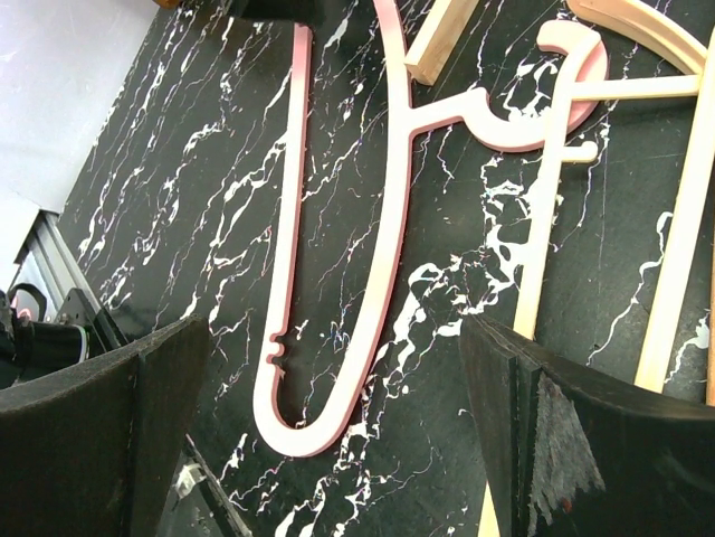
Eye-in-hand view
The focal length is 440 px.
point (396, 424) depth estimate:
0.250 meters
point (43, 29) depth (from camera):
0.557 meters
depth at point (403, 404):
0.250 meters
farther from viewpoint point (284, 427) vs point (577, 375):
Point (284, 427)
line length point (396, 424) to point (410, 258):
0.097 meters
camera-to-point (155, 64) distance:
0.559 meters
point (410, 258) distance from viewpoint:
0.270 meters
